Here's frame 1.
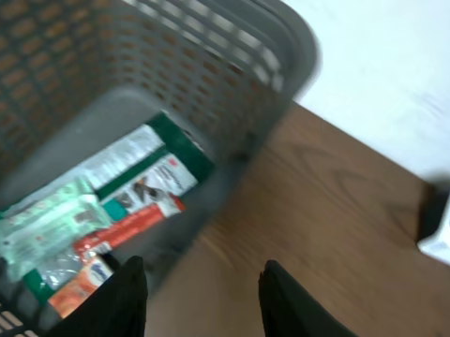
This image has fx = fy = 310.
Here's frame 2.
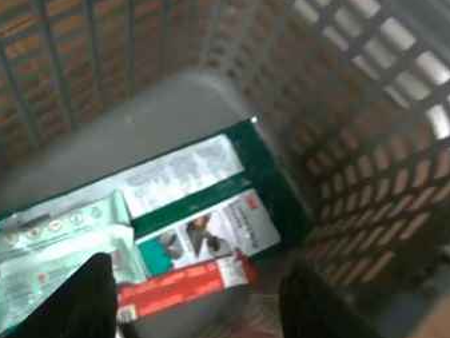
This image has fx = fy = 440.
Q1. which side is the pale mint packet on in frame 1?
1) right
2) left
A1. 2

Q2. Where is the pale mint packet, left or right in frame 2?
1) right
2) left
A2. 2

